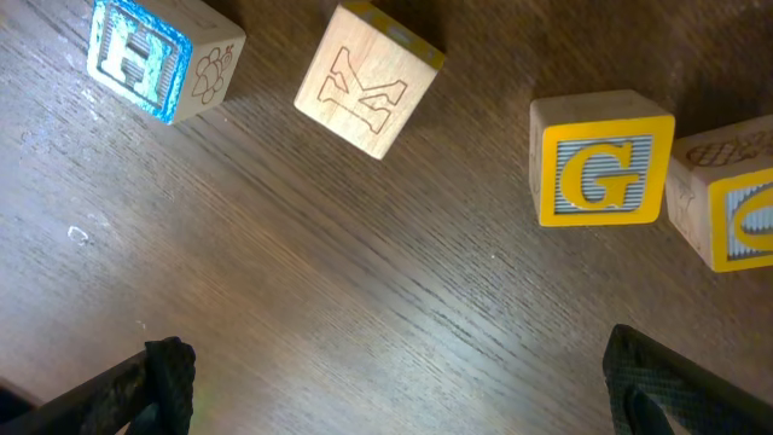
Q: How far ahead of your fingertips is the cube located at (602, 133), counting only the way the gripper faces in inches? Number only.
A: 1.1
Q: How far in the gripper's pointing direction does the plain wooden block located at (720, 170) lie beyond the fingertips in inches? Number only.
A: 1.1
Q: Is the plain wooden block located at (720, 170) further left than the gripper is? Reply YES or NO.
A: NO.
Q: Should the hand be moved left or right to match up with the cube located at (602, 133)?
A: right
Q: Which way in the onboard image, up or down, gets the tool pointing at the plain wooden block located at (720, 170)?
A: up
